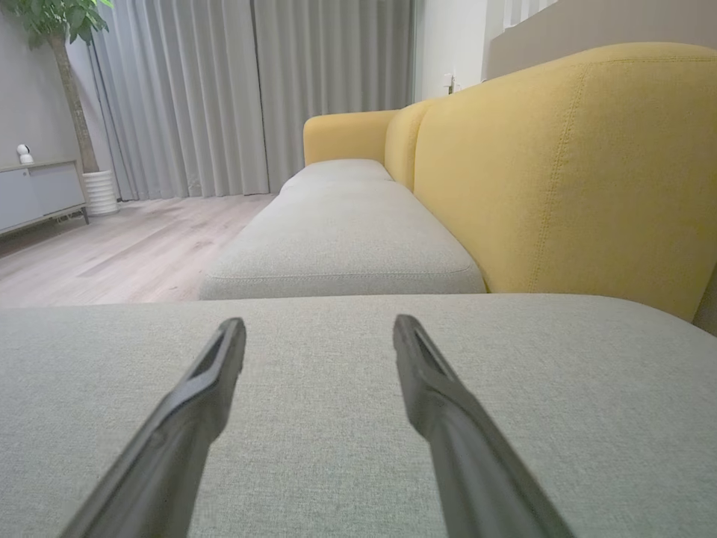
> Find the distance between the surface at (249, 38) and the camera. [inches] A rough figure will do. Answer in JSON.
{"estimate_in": 132}
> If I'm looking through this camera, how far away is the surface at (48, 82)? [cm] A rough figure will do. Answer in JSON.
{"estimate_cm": 281}
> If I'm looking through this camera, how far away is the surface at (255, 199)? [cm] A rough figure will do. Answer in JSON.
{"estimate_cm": 353}
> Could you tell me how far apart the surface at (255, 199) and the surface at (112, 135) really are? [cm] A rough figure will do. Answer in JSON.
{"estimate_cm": 166}
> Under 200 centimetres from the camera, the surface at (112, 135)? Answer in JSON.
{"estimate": false}
